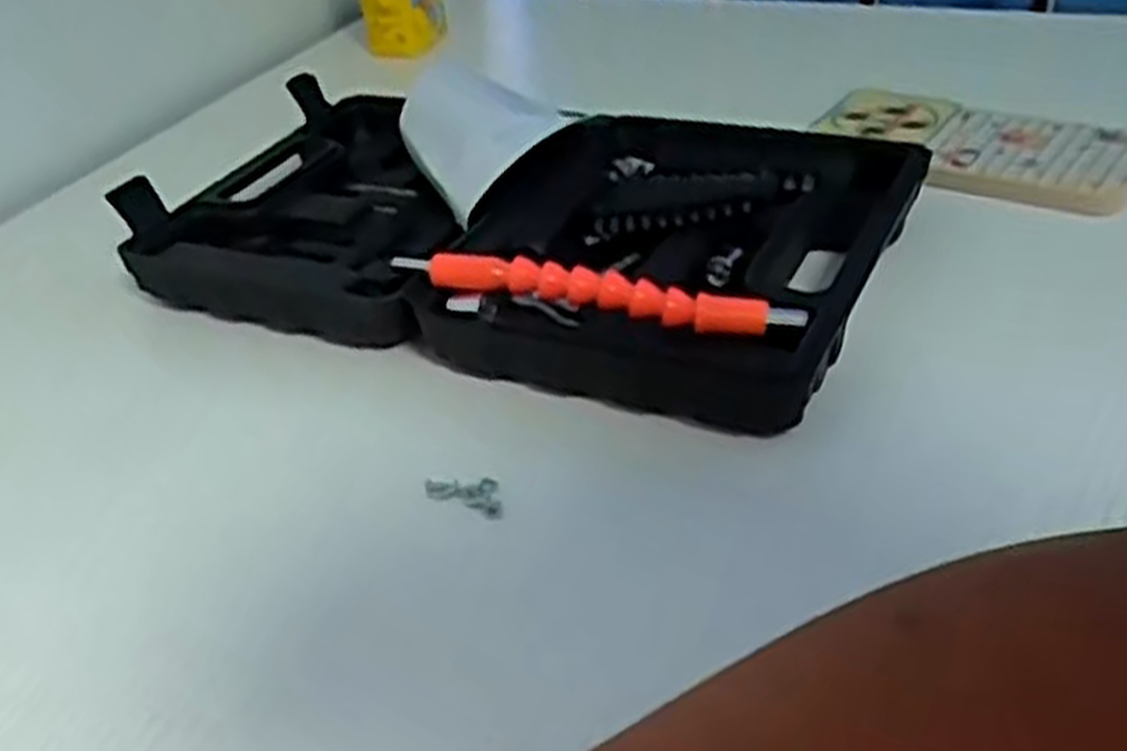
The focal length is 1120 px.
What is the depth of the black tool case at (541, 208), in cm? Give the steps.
Edges: (104, 197), (863, 286)
True size ≈ 36.8 cm
Apparent size = √((863 - 104)² + (286 - 197)²) = 764 px
Depth = focal length · true size / apparent size = 1120 · 36.8 / 764 = 53.9 cm
